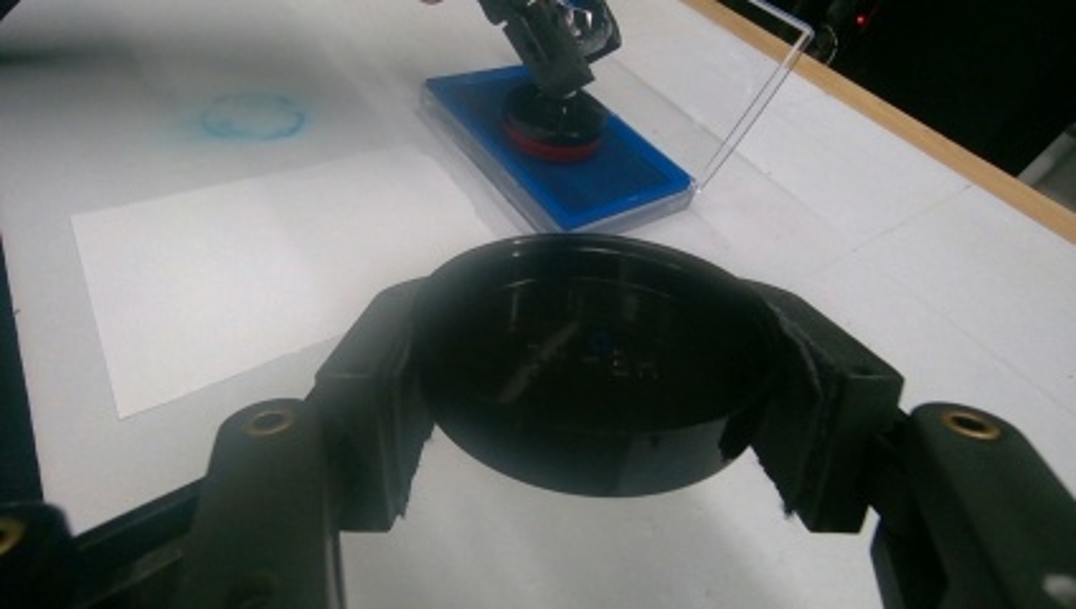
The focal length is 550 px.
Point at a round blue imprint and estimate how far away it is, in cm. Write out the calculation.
Location: (260, 117)
Endpoints: (204, 112), (305, 119)
Size in pixels = sqrt((305 - 204)^2 + (119 - 112)^2) = 101 px
Physical size: about 4.9 cm
Depth = focal length * physical size / size in pixels = 550 * 4.9 / 101 = 26.7 cm
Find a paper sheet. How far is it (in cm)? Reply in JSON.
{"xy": [237, 270], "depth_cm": 21.4}
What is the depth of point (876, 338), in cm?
25.0
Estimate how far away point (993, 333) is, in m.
0.27
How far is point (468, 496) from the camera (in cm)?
17.1
